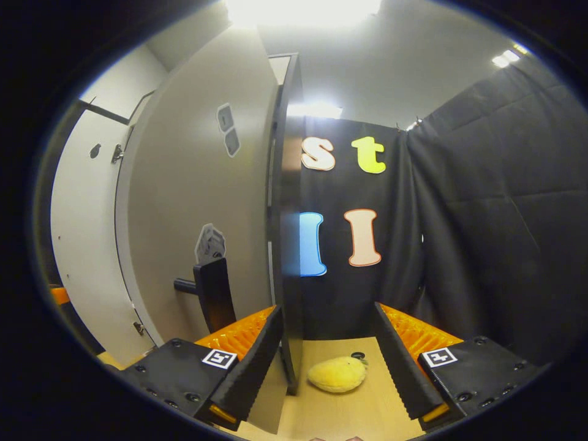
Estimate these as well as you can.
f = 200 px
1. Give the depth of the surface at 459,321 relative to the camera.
Roughly 48.3 cm.
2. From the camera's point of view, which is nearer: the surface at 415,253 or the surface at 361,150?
Should be the surface at 415,253.
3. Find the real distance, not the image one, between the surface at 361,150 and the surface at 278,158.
My estimate is 90.4 cm.
